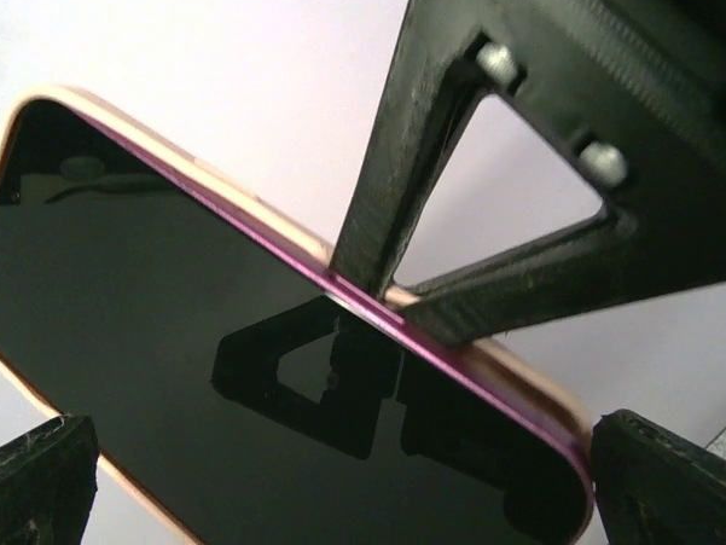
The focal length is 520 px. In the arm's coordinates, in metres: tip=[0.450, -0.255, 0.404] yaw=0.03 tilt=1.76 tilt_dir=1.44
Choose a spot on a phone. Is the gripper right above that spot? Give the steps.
Phone: pixel (298, 427)
Spot straight below the gripper: (412, 517)
Gap right in the image: about -0.009 m
Gap up in the image: about 0.012 m
Image right, in the arm's axes = (cos(yaw), sin(yaw)) = (cos(0.03), sin(0.03)) = (1.000, 0.030)
Image up, in the arm's axes = (-sin(yaw), cos(yaw)) = (-0.030, 1.000)
Move = gap right * image right + gap up * image up = -0.009 * (1.000, 0.030) + 0.012 * (-0.030, 1.000) = (-0.009, 0.012) m
Goal = tip + move = (0.450, -0.255) + (-0.009, 0.012) = (0.441, -0.243) m
Length of the move = sqrt((-0.009)^2 + 0.012^2) = 0.015 m
Lined up (within 0.02 m)? 0.015 < 0.02, so yes
